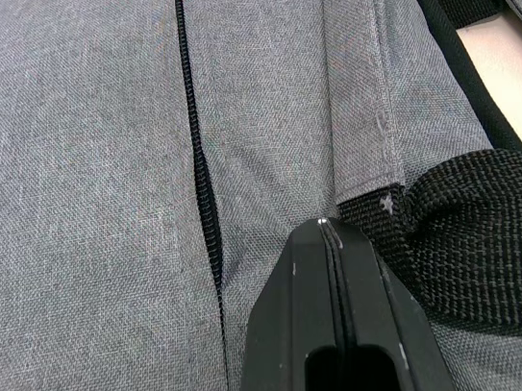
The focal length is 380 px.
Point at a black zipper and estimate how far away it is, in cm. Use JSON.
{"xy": [206, 203], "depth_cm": 10.0}
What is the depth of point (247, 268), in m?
0.09
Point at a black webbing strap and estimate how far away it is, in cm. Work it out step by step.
Pixel: (484, 239)
Endpoints: (461, 319), (478, 152)
Size in pixels = √((478 − 461)² + (319 − 152)²) = 168 px
True size ≈ 3.8 cm
Depth = focal length × true size ÷ size in pixels = 380 × 3.8 ÷ 168 = 8.6 cm
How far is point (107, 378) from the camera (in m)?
0.08
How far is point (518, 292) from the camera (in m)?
0.07
